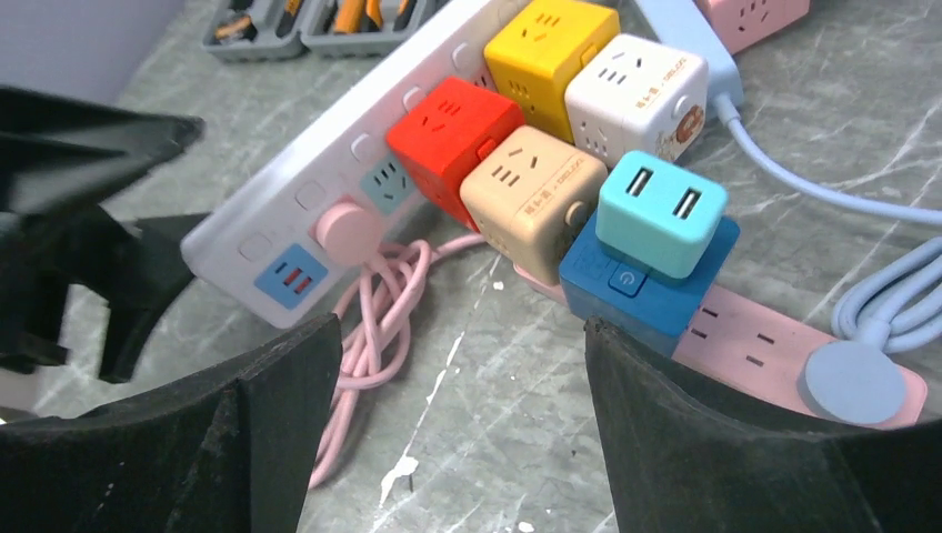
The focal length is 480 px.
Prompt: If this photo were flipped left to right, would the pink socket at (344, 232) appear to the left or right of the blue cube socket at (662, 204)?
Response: Right

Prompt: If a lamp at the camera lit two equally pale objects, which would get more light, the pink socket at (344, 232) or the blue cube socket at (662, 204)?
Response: The blue cube socket

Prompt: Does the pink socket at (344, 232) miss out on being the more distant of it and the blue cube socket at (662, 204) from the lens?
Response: No

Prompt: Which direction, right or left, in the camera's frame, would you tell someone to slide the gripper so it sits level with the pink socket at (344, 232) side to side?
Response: Left

